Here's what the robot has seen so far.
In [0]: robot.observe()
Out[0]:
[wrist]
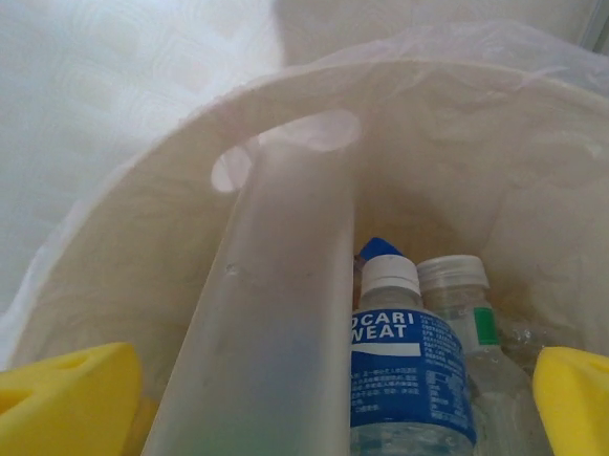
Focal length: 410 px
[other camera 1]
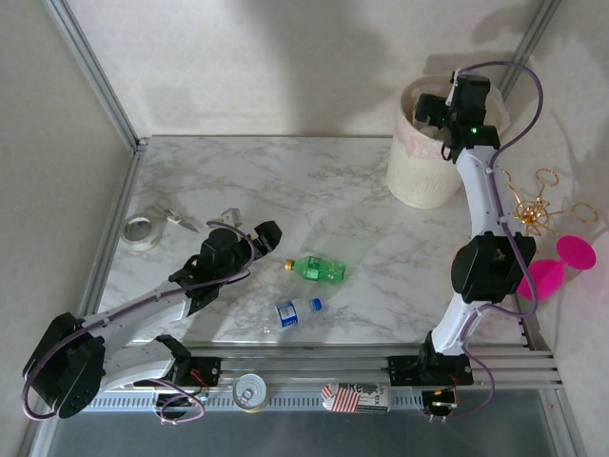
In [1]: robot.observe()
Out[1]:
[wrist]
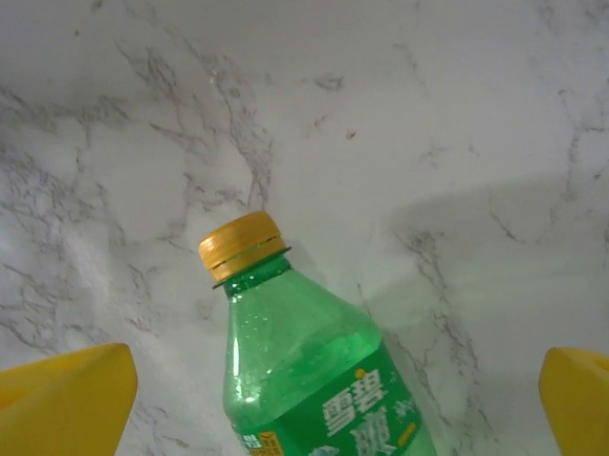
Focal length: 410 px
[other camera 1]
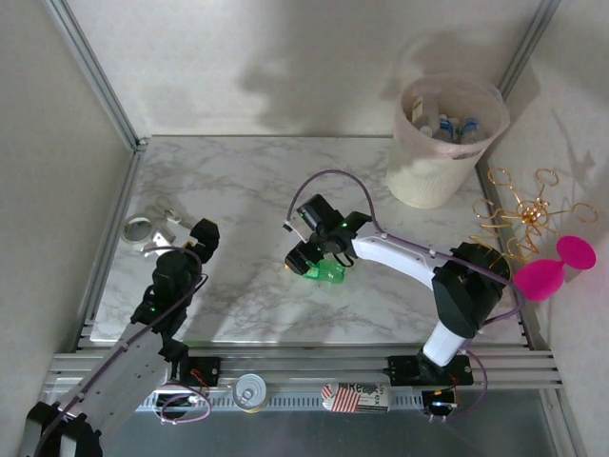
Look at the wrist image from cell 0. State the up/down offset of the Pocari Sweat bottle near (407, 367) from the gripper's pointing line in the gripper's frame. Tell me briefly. Roughly 5.4 cm down.
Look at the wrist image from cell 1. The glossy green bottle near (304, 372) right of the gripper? No.
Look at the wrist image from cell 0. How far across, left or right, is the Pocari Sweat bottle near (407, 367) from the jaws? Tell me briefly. Something like 2.7 cm to the right.
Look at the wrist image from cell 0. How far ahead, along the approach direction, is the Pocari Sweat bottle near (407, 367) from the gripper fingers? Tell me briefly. Around 5.3 cm to go.
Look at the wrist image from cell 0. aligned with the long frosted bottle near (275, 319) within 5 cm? Yes.
